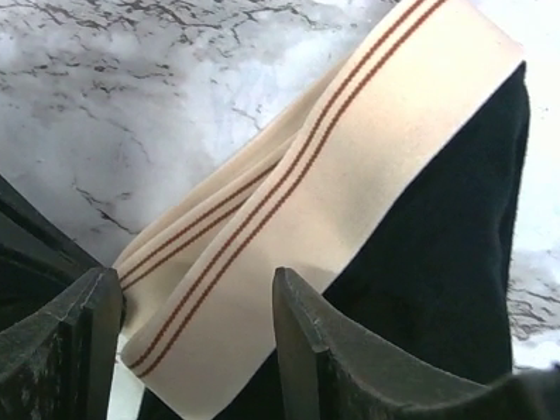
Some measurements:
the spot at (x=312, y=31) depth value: 7 in
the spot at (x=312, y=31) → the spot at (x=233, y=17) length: 1 in
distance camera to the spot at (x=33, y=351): 3 in
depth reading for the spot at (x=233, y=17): 7 in
